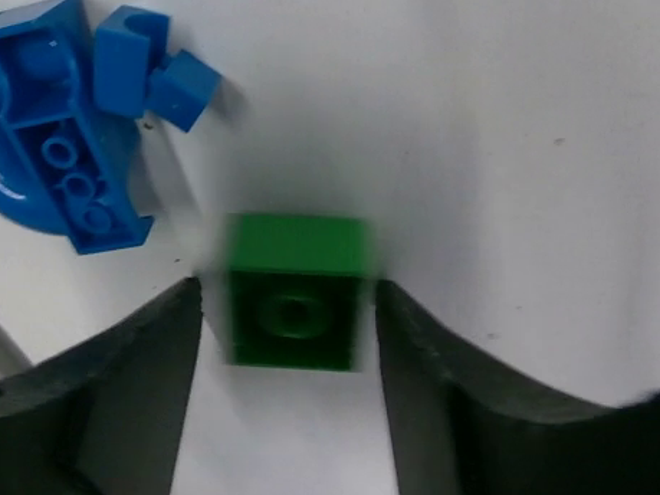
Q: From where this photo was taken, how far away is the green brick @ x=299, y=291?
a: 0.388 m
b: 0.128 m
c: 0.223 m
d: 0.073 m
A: b: 0.128 m
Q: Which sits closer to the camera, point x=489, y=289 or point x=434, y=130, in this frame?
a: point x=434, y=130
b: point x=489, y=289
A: a: point x=434, y=130
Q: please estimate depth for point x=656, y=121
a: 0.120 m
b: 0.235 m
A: a: 0.120 m
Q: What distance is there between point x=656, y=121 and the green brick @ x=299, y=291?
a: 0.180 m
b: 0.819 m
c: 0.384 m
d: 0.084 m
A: d: 0.084 m
